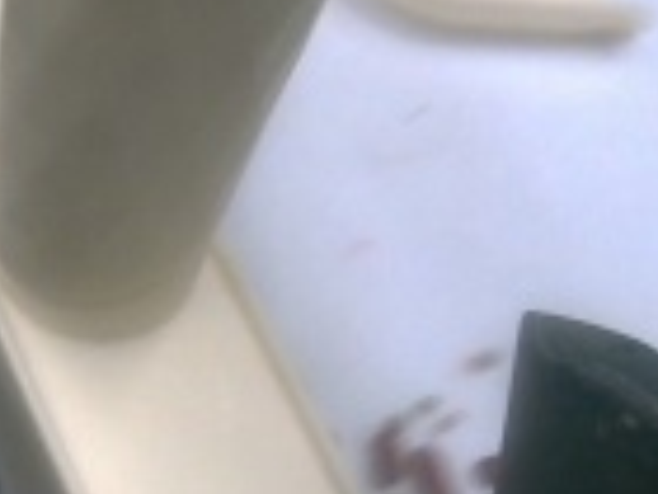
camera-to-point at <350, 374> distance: 26.1 centimeters.
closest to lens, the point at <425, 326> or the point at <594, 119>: The point at <425, 326>.
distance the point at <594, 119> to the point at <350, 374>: 14.5 centimeters.
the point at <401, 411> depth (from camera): 25.7 centimeters.
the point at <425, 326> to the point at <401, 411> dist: 2.9 centimeters.
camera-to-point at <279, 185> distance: 29.7 centimeters.
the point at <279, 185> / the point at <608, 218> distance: 10.2 centimeters.
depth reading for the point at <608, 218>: 32.8 centimeters.
